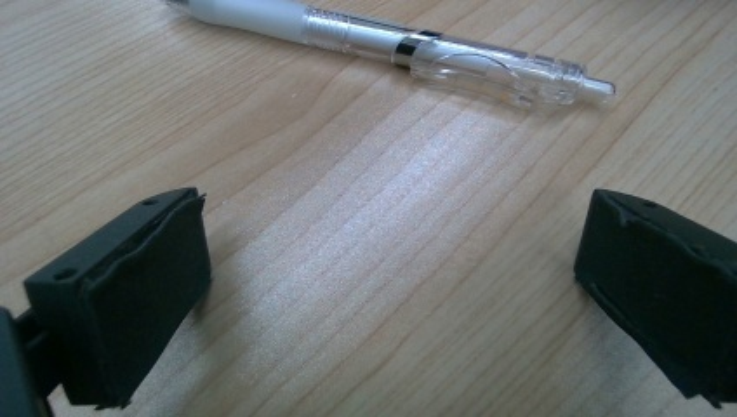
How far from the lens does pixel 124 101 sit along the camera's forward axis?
0.377ft

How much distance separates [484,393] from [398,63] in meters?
0.095

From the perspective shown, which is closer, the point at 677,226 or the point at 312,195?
the point at 677,226

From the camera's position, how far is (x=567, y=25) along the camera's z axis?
13.1 cm

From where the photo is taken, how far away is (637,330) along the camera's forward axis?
0.072m

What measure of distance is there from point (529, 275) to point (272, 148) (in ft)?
0.257

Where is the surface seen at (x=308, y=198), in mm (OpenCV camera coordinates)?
(-16, -3, 103)

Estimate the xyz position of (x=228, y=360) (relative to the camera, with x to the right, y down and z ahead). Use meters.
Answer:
(-0.033, 0.035, 0.087)

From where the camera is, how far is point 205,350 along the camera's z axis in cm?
8.8

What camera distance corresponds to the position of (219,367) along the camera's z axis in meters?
0.087

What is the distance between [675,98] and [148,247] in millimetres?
152

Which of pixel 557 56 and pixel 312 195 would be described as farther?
pixel 557 56

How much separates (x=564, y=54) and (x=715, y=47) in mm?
53

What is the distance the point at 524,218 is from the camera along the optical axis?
4.02 inches

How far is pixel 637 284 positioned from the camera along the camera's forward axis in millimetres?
71

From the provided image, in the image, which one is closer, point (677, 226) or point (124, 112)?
point (677, 226)

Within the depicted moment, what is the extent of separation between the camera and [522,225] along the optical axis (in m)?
0.101

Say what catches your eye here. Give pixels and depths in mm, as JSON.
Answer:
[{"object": "pen", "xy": [391, 42], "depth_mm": 115}]
